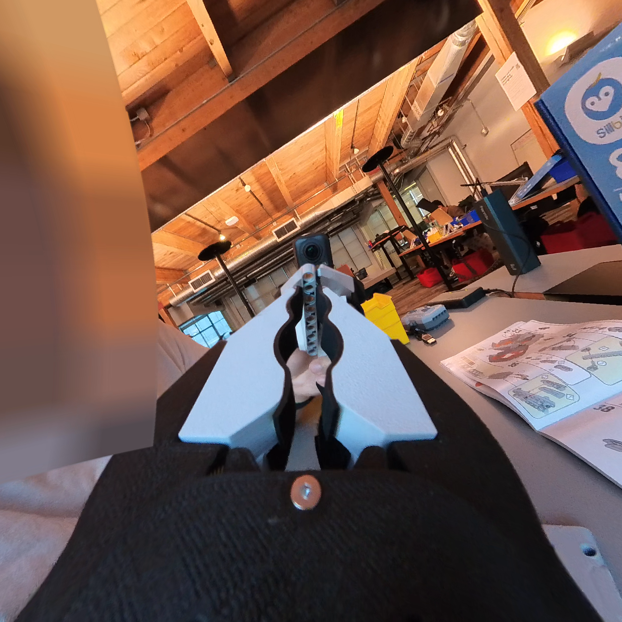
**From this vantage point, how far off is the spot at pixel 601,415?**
roughly 0.184 m

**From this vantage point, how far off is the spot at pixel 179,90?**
roughly 2.696 m

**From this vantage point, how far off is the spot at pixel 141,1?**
roughly 1.970 m

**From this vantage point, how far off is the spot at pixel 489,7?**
roughly 2.438 m

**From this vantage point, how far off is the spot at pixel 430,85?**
roughly 3.963 m

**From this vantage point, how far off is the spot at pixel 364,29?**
roughly 2.509 m

